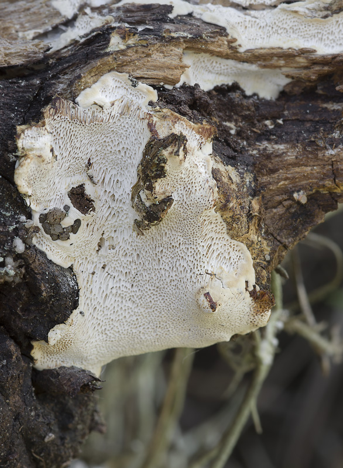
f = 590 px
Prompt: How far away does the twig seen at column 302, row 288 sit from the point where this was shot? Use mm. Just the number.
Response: 121

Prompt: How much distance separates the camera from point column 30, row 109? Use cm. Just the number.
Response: 6.9

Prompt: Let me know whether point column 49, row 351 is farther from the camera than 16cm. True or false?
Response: false

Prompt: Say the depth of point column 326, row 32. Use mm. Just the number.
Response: 75

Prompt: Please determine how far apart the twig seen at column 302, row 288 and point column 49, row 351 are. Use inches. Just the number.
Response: 2.5

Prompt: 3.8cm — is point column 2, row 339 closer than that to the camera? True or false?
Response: false

